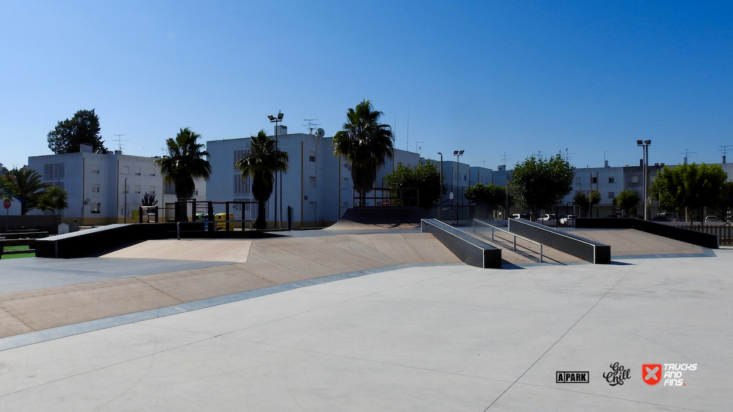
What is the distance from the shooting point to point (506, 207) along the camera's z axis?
219ft

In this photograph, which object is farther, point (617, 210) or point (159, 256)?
point (617, 210)

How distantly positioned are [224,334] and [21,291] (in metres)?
3.66

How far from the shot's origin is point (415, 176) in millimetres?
45125

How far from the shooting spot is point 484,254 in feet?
47.3

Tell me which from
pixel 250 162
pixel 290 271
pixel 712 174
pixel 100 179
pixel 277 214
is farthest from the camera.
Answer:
pixel 100 179

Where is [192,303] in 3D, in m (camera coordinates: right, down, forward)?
(-2.83, 1.59, 8.42)

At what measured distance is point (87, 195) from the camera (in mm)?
63281

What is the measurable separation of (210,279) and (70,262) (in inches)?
193

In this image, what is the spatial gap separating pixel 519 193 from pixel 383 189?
61.3ft

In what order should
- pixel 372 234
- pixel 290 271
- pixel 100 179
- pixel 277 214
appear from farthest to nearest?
pixel 100 179, pixel 277 214, pixel 372 234, pixel 290 271

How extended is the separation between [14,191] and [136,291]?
5309 centimetres

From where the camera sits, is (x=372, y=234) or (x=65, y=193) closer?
(x=372, y=234)

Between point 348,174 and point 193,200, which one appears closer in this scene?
point 193,200

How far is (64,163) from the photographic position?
63.9 m

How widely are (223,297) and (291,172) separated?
137 ft

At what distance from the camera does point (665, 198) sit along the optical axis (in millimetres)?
32844

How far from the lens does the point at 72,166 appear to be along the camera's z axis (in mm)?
63812

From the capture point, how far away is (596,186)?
78000mm

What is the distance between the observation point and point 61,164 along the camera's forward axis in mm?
64125

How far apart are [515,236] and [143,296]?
12542mm

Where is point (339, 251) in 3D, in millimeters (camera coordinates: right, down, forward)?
(-800, 1325, 15195)

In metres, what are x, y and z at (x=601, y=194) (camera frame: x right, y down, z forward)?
(35.14, -1.66, 77.31)
